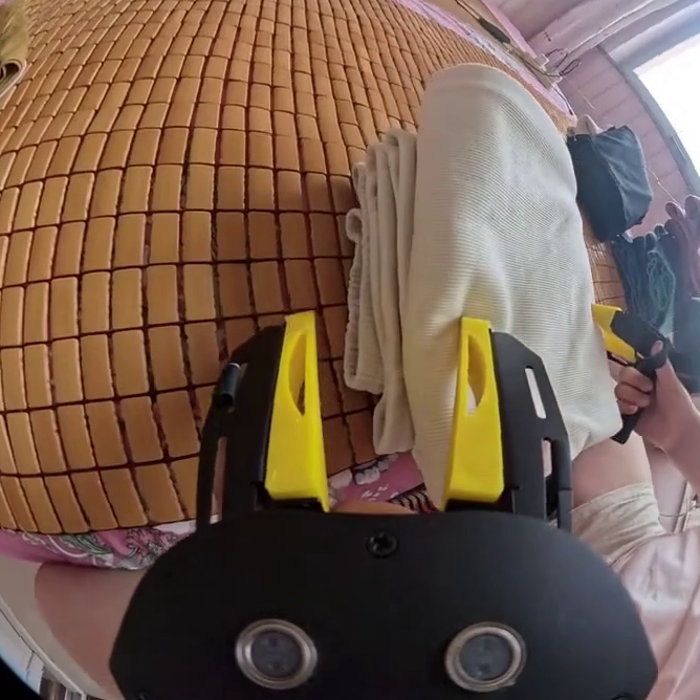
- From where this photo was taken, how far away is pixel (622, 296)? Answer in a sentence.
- I'd say 0.548 meters.
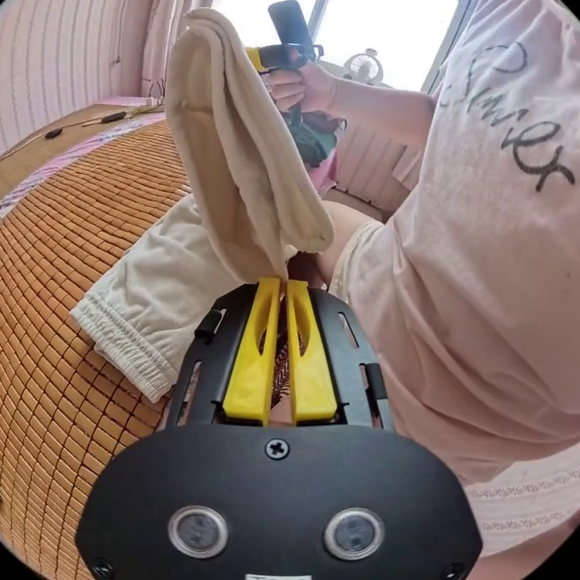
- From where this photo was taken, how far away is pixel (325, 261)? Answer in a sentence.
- I'd say 0.462 meters.
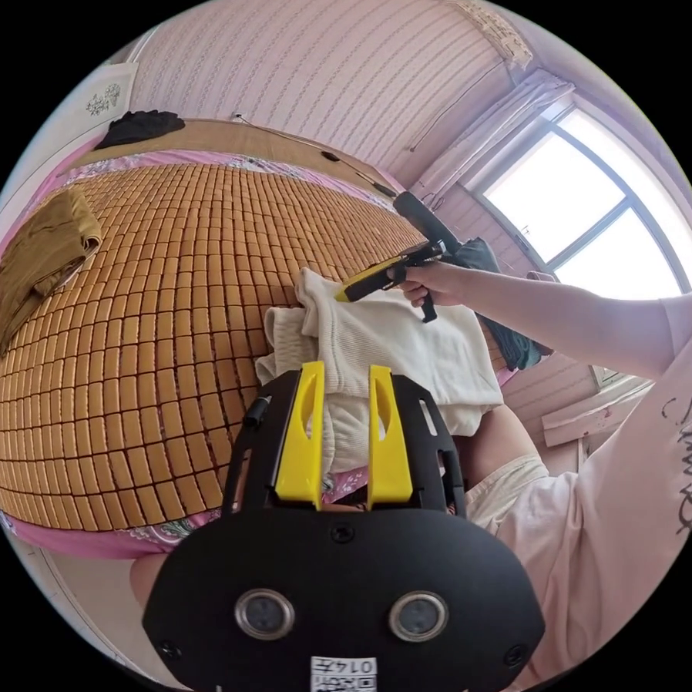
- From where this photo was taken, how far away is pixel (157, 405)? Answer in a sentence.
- I'd say 0.177 meters.
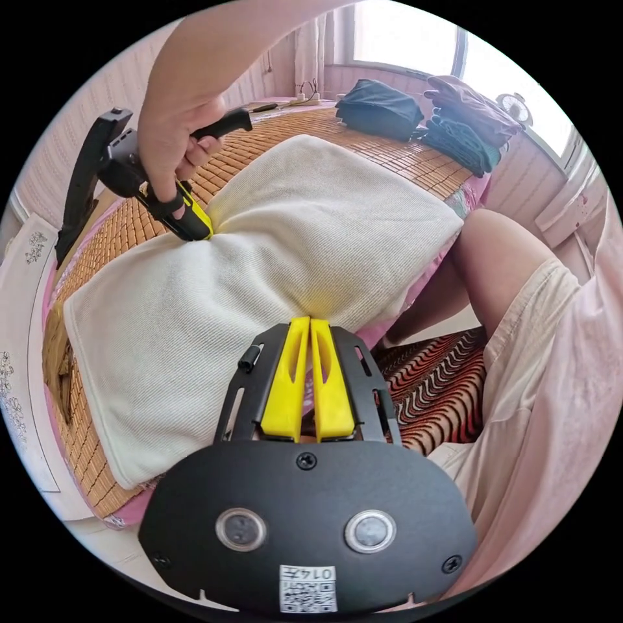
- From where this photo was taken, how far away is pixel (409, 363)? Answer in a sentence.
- I'd say 0.328 meters.
